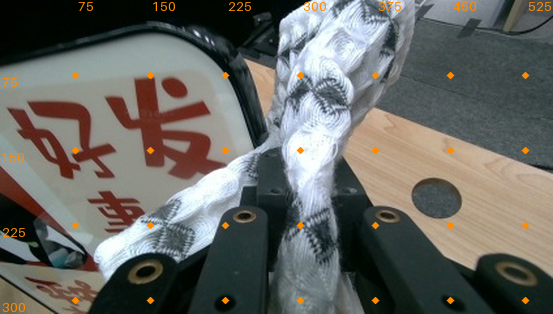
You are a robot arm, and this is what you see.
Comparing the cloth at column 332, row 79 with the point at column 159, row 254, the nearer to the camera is the point at column 159, row 254.
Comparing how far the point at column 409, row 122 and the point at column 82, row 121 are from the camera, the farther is the point at column 409, row 122.
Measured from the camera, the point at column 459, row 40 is 1265 mm away.
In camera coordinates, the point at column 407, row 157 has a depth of 352 mm.
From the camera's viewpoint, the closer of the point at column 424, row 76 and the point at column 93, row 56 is the point at column 93, row 56.
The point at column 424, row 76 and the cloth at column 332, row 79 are 1329 mm apart.
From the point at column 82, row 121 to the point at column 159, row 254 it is 91 mm.
